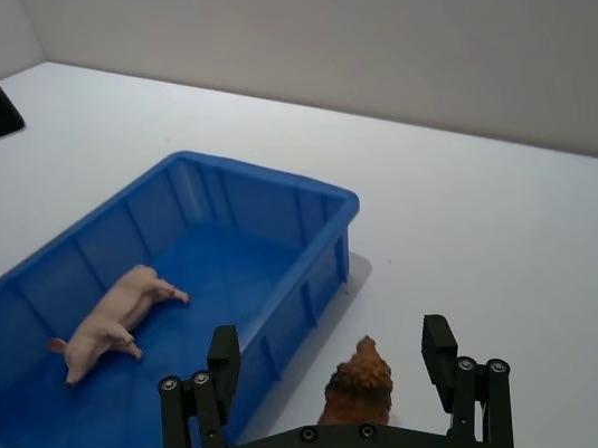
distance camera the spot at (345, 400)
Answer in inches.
Estimated at 8.3 inches.

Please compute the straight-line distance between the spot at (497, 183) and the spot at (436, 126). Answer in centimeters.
Around 12.5 centimeters, point to point.

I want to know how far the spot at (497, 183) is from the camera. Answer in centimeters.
I'd say 41.2 centimeters.

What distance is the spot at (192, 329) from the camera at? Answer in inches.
About 12.8 inches.

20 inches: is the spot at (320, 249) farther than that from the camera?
No.

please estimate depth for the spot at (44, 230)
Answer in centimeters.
Somewhere near 44.7 centimeters.

